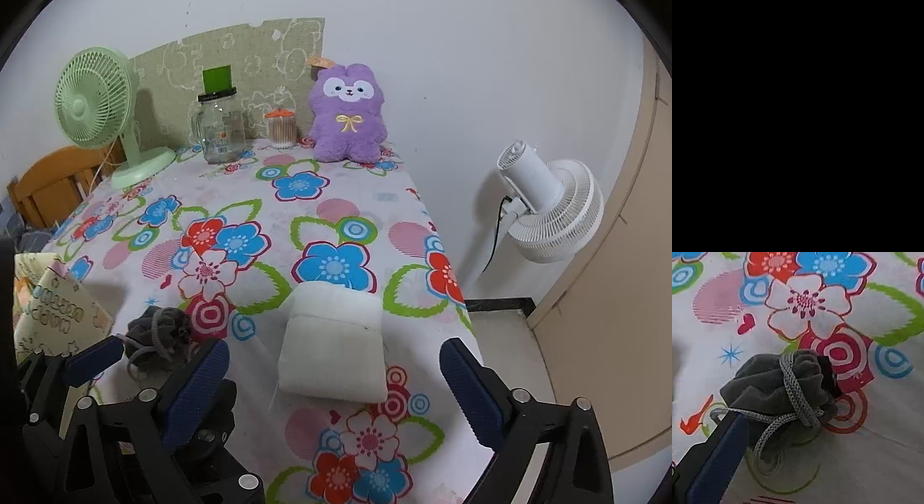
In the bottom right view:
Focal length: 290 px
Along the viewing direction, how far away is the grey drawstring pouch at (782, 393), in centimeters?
I'd estimate 13.6cm.
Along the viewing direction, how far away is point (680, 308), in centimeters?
I'd estimate 22.8cm.
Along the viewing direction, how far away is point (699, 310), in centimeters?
I'd estimate 22.2cm.
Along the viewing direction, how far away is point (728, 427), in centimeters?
I'd estimate 10.5cm.
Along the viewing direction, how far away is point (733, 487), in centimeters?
I'd estimate 14.9cm.
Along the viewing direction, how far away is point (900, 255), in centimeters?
I'd estimate 22.5cm.
